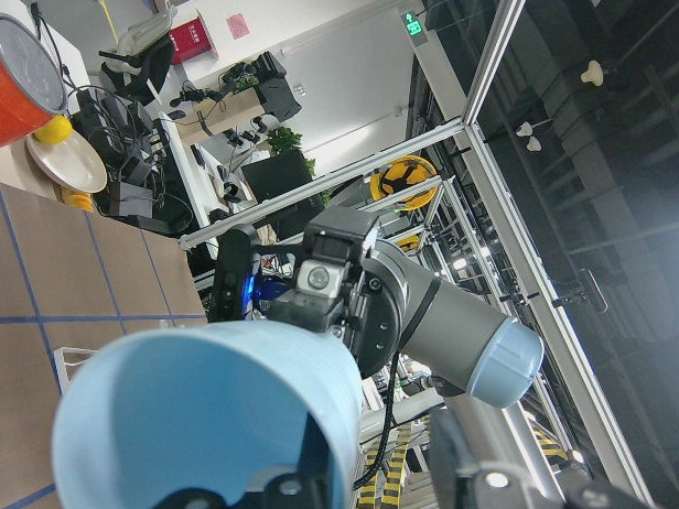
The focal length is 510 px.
What's farther from the viewpoint: pixel (x=133, y=204) or pixel (x=270, y=90)? Answer in a sentence. -> Looking at pixel (x=133, y=204) and pixel (x=270, y=90), the one further back is pixel (x=270, y=90).
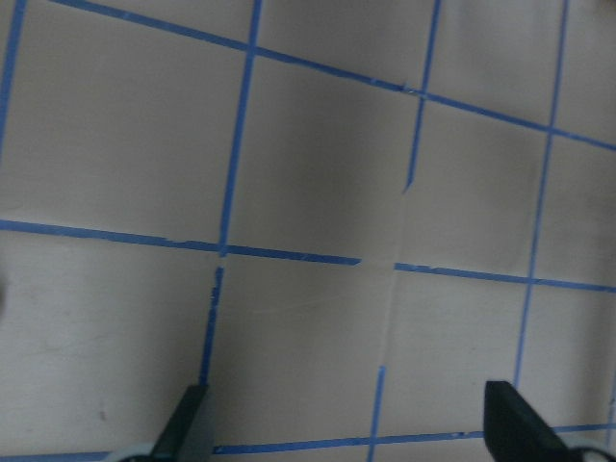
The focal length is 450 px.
What's farther from the viewpoint: pixel (x=154, y=408) or pixel (x=355, y=101)? Answer in a sentence. -> Looking at pixel (x=154, y=408) and pixel (x=355, y=101), the one further back is pixel (x=355, y=101).
